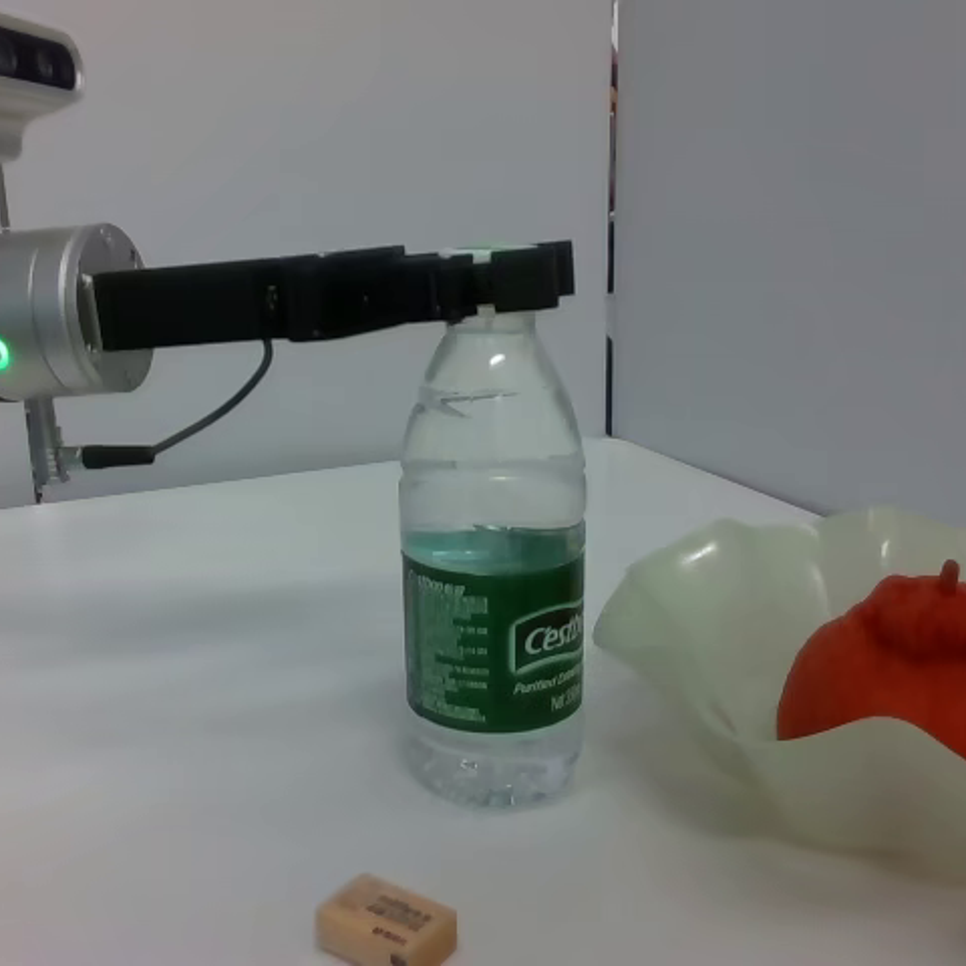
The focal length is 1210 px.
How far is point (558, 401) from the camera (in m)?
0.378
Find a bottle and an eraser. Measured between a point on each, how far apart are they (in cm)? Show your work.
Bottle: pixel (496, 481), depth ≈ 36.8 cm
Eraser: pixel (375, 924), depth ≈ 32.0 cm
Difference across the image ≈ 12.1 cm
Depth difference = 36.8 - 32.0 = 4.8 cm
Total distance = √(difference across the image² + depth difference²) = √(12.1² + 4.8²) = 13.0 cm
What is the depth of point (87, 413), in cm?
77.8
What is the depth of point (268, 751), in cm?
44.0
